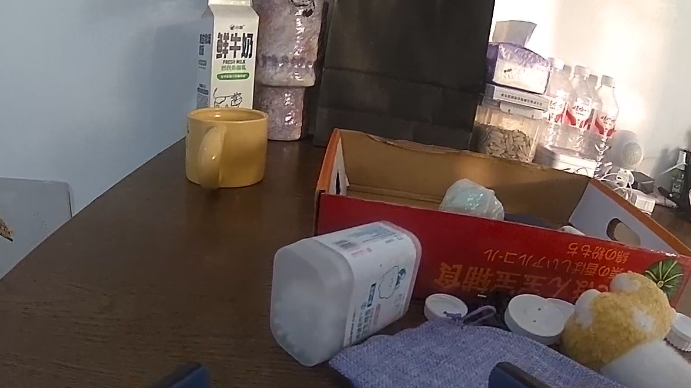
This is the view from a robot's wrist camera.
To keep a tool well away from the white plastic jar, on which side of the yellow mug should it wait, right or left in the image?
Left.
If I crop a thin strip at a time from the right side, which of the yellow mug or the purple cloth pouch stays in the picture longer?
The yellow mug.
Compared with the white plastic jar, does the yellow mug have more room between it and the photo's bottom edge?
Yes.
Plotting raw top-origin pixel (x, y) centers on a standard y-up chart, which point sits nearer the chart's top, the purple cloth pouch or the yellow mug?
The purple cloth pouch.
